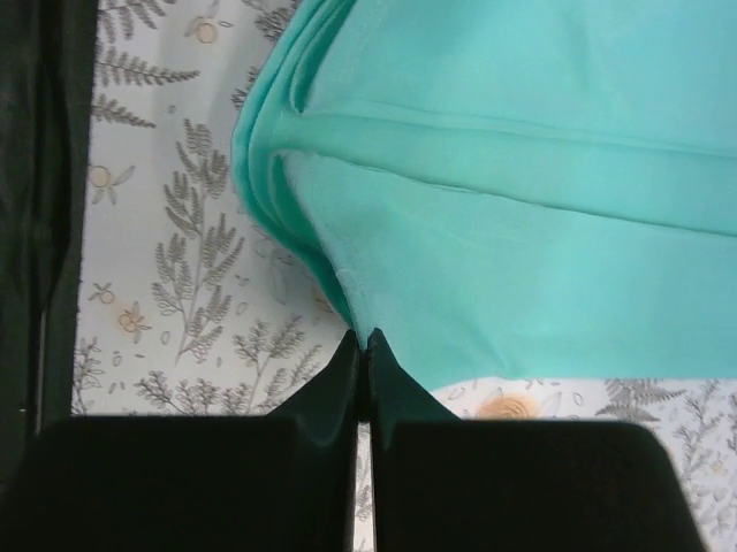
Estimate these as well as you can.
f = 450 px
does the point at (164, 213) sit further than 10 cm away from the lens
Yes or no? Yes.
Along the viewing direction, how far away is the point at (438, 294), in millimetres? It's roughly 233 mm from the lens.
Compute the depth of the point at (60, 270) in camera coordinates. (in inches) Its depth is about 7.5 in.
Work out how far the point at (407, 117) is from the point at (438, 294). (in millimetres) Close to 88 mm.
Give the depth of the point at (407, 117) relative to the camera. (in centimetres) Looks like 20.8 cm.
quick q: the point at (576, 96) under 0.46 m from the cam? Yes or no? Yes.
